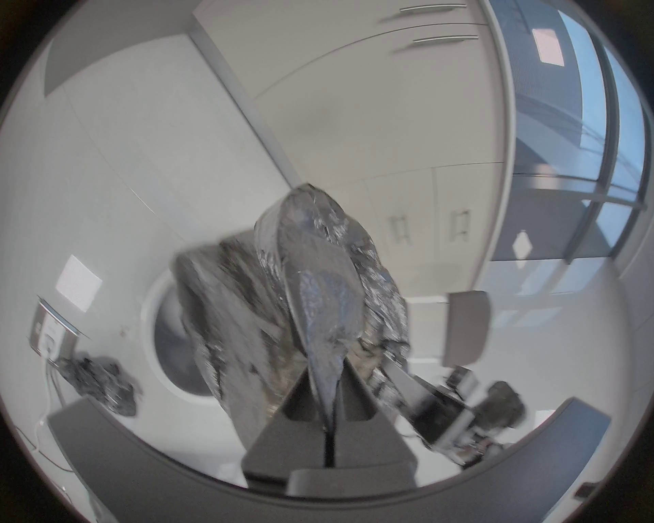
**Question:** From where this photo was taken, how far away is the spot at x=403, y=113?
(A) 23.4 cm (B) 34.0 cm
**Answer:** B

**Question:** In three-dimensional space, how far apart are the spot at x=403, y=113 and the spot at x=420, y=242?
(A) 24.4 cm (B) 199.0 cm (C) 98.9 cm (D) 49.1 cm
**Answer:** D

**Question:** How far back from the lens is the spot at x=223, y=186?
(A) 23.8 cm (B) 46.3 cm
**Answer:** B

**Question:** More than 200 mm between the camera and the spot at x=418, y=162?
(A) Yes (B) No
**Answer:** A

